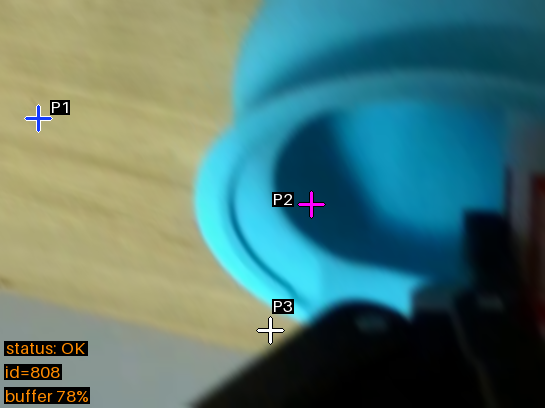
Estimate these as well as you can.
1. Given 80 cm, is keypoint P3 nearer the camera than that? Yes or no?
yes
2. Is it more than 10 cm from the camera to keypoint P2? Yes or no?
yes
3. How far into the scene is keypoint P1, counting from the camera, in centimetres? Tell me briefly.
Looks like 31.2 cm.
